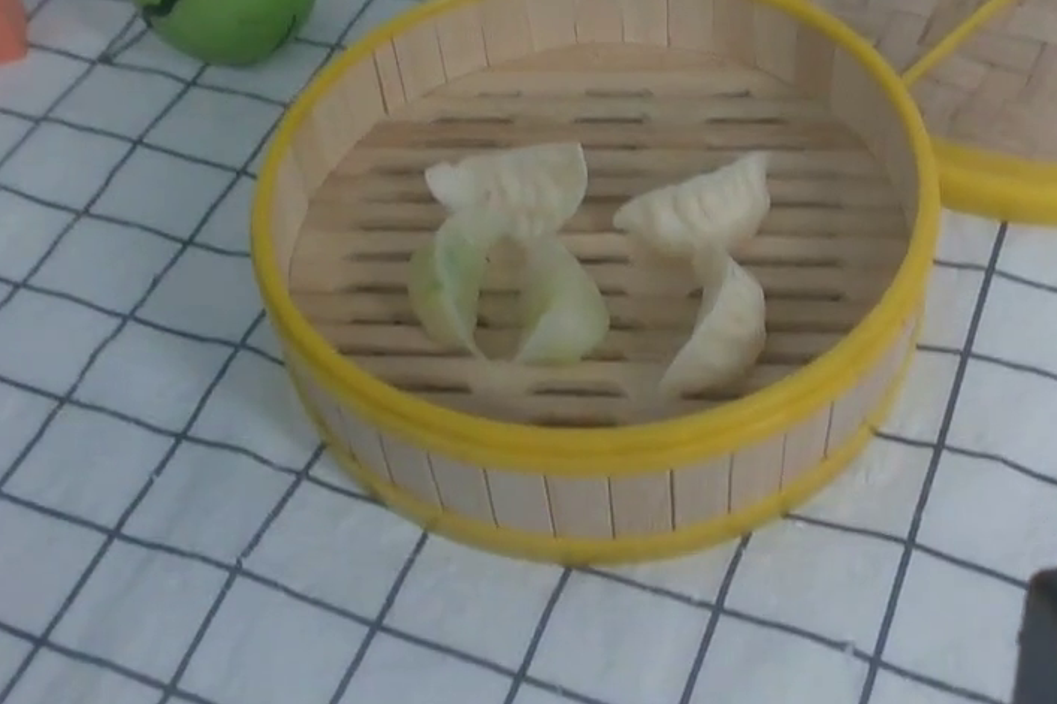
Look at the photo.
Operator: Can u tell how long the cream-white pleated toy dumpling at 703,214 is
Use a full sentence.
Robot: Physically, the cream-white pleated toy dumpling at 703,214 is about 4.6 cm in length.
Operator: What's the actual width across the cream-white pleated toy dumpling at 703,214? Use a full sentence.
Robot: The physical width of the cream-white pleated toy dumpling at 703,214 comes out to 2.5 cm.
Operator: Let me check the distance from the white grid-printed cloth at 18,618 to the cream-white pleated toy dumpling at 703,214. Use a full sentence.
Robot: distance from the white grid-printed cloth at 18,618 to the cream-white pleated toy dumpling at 703,214 is roughly 24.8 cm
